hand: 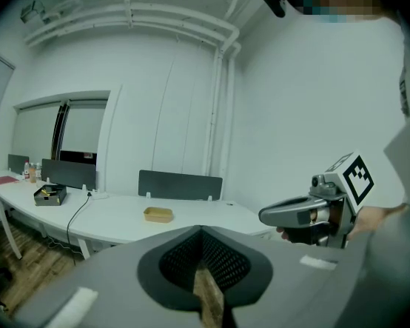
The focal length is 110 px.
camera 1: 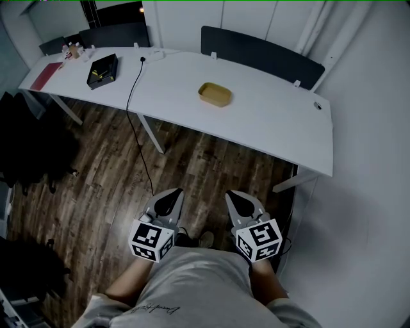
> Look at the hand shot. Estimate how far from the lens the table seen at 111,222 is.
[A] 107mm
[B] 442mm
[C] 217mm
B
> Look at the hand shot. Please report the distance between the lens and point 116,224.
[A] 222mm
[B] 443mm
B
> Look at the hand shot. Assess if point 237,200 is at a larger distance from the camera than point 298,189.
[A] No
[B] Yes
B
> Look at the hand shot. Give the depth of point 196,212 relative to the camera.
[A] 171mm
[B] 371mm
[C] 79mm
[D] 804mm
D
